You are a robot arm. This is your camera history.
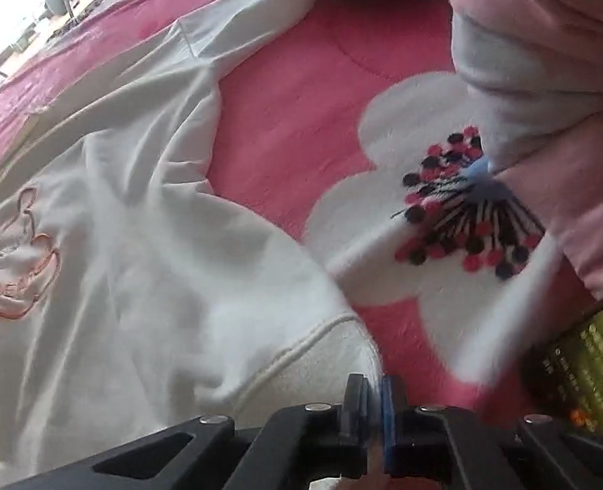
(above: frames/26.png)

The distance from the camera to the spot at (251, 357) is 19 centimetres.
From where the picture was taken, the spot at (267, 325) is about 20 centimetres away.
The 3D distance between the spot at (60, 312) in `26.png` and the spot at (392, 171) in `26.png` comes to 25 centimetres.
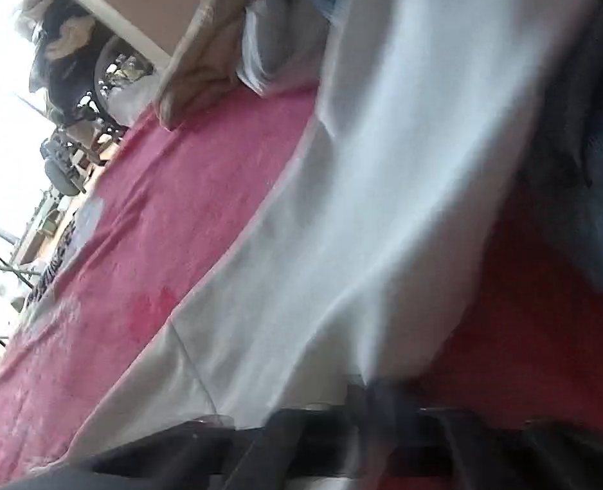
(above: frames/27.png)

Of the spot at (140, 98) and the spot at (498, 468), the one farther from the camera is the spot at (140, 98).
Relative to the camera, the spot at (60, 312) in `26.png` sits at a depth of 32 centimetres.
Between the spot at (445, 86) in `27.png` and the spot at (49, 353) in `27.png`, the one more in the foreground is the spot at (445, 86) in `27.png`.
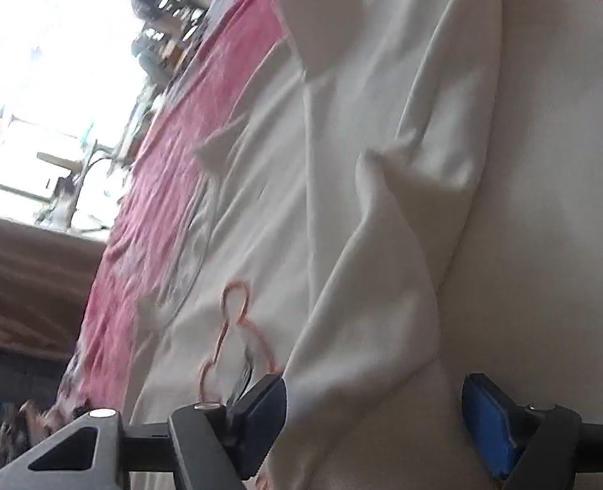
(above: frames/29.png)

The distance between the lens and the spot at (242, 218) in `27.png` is 28 centimetres.
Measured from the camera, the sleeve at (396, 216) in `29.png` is 14 centimetres away.
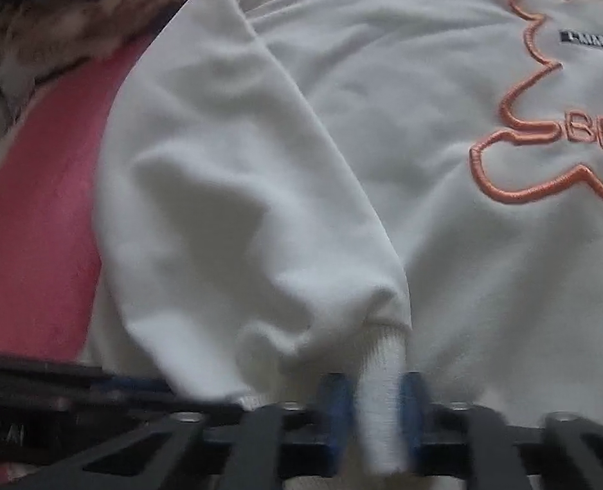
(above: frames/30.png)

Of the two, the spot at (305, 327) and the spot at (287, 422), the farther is the spot at (305, 327).
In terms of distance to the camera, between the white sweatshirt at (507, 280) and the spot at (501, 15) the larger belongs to the spot at (501, 15).
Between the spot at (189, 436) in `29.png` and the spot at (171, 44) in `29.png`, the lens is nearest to the spot at (189, 436) in `29.png`.
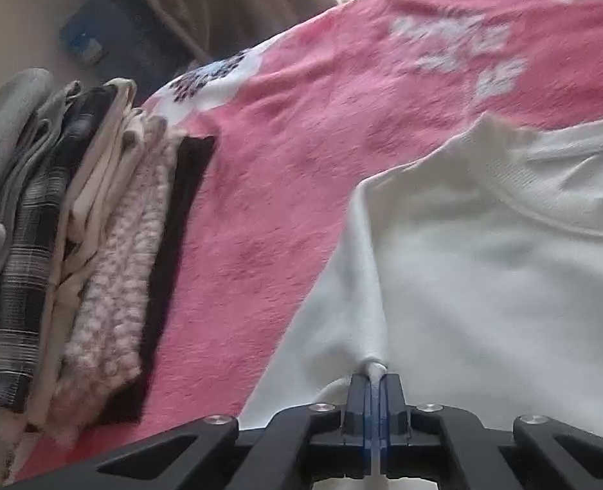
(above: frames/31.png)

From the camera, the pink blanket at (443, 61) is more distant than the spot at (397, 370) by 12 centimetres.
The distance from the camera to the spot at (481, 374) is 17 centimetres.
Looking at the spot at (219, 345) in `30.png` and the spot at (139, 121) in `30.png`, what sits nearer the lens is the spot at (219, 345) in `30.png`.
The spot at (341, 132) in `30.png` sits 21 centimetres from the camera.
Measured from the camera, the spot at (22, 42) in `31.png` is 116 centimetres away.
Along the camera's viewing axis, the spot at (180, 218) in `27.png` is 34 centimetres out.
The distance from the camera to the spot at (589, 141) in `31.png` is 20 centimetres.
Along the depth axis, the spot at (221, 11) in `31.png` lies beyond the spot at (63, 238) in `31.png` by 108 centimetres.
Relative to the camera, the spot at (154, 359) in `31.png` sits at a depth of 31 centimetres.
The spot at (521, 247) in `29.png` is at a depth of 14 centimetres.
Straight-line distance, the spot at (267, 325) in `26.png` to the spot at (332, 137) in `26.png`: 16 centimetres.
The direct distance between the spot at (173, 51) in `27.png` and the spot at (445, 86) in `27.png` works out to 141 centimetres.
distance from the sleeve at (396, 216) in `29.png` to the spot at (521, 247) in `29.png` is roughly 4 centimetres
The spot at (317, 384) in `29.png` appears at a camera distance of 14 centimetres.
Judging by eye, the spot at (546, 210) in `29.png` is 14 centimetres from the camera.
